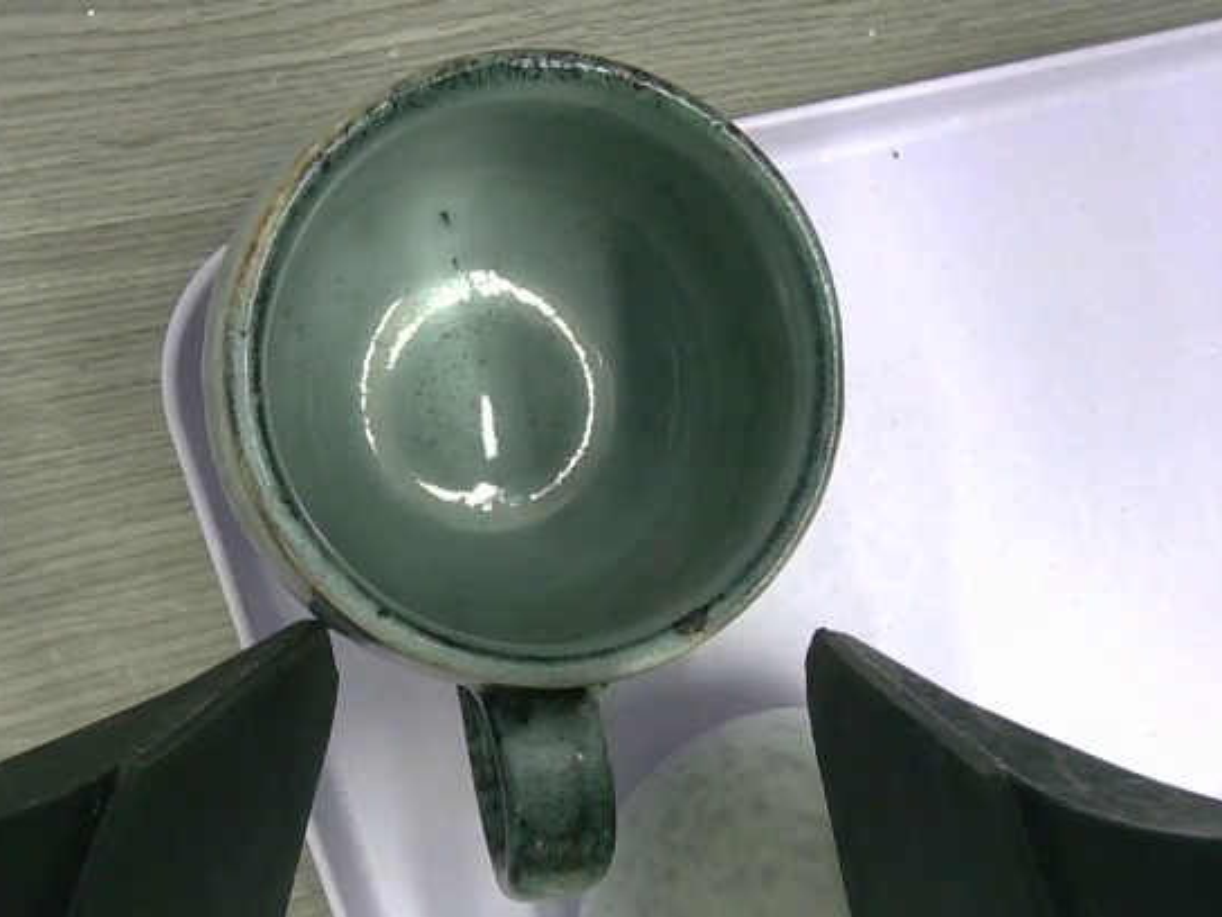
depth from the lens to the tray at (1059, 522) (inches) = 9.1
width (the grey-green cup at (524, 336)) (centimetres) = 8.3
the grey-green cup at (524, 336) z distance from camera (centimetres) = 16.0
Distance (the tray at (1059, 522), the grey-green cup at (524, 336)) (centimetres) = 15.8
